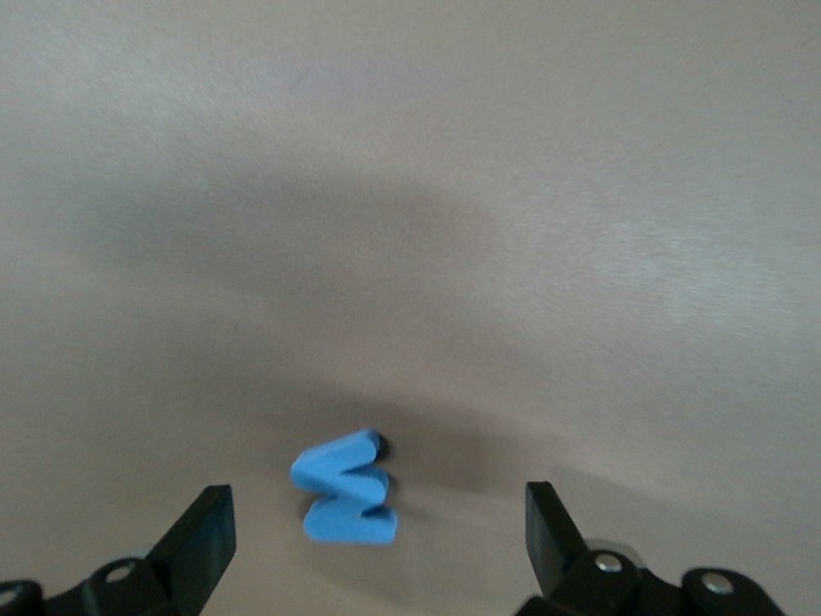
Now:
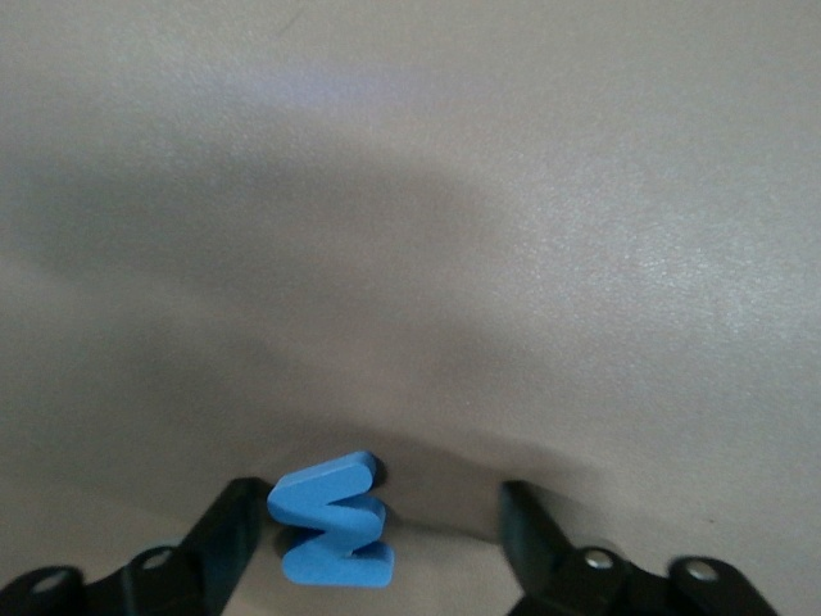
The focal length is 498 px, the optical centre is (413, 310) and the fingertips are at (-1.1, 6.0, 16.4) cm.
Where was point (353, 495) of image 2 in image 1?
[361, 466]
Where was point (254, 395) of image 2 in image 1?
[277, 382]
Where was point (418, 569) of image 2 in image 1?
[419, 527]
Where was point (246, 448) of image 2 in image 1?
[270, 425]
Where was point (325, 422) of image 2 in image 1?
[336, 405]
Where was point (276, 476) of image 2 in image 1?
[297, 451]
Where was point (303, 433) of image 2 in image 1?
[320, 412]
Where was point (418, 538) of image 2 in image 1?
[417, 501]
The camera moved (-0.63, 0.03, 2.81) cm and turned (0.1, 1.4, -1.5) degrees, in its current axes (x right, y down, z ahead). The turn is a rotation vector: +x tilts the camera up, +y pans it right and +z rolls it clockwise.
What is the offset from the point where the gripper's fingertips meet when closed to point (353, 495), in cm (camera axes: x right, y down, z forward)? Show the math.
In image 1: (361, 466)
Lens distortion: small
Without the rotation = (361, 466) rotated by (-0.1, -1.4, 1.5) degrees = (345, 466)
Shift in y = 466 - 495 = -29 px
Pixels from centre = 466 - 310 = 156 px
Depth = (focal length * move down - pixels from centre * move ahead) / shift = (498 * 0.03 - 156 * 2.81) / (-29) = (14.94 - 438.36) / (-29) = -423.42 / (-29) = 14.6 cm
Right of the camera = (x - centre x) * depth / focal length = (353 - 413) * 14.6 / 498 = -1.8 cm
Down from the camera = (y - centre y) * depth / focal length = (495 - 310) * 14.6 / 498 = 5.4 cm
Offset = (right, down, depth) - fingertips = (-1.8, 5.4, 14.6) - (-1.1, 6.0, 16.4) = (-0.7, -0.6, -1.8) cm
Between the fingers? yes
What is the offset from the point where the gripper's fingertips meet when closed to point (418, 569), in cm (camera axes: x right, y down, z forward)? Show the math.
In image 1: (419, 527)
Lens distortion: small
Without the rotation = (419, 527) rotated by (-0.1, -1.4, 1.5) degrees = (401, 528)
Shift in y = 528 - 569 = -41 px
Pixels from centre = 528 - 310 = 218 px
Depth = (focal length * move down - pixels from centre * move ahead) / shift = (498 * 0.03 - 218 * 2.81) / (-41) = (14.94 - 612.58) / (-41) = -597.64 / (-41) = 14.6 cm
Right of the camera = (x - centre x) * depth / focal length = (418 - 413) * 14.6 / 498 = 0.1 cm
Down from the camera = (y - centre y) * depth / focal length = (569 - 310) * 14.6 / 498 = 7.6 cm
Offset = (right, down, depth) - fingertips = (0.1, 7.6, 14.6) - (-1.1, 6.0, 16.4) = (1.2, 1.6, -1.8) cm
Between the fingers? maybe
